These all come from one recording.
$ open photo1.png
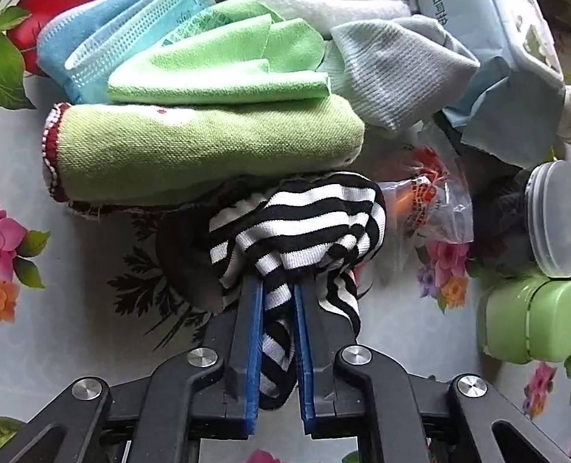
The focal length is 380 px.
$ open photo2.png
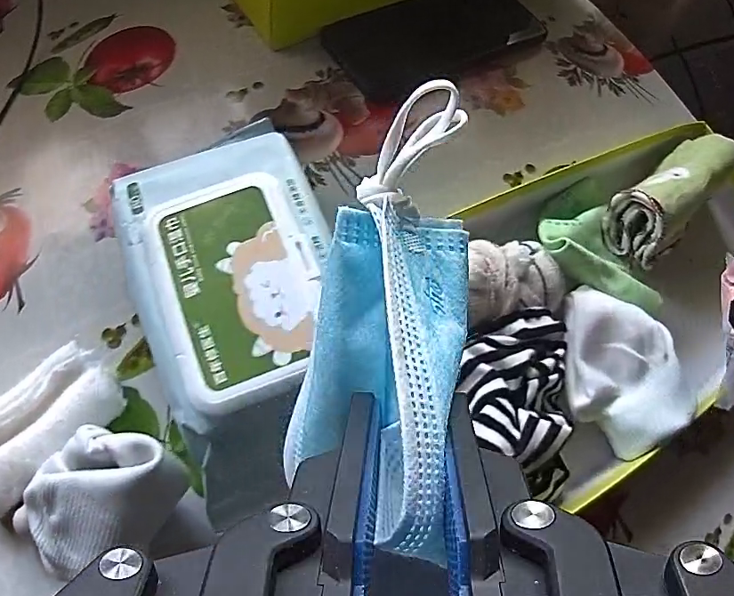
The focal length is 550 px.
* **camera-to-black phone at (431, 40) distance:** 35 cm
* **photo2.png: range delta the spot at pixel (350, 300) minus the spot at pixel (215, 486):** -8 cm
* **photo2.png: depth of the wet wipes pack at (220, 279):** 21 cm
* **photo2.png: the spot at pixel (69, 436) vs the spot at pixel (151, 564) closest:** the spot at pixel (151, 564)
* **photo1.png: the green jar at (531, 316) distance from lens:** 18 cm
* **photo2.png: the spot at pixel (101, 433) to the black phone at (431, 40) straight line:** 32 cm
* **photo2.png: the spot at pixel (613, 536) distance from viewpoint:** 25 cm
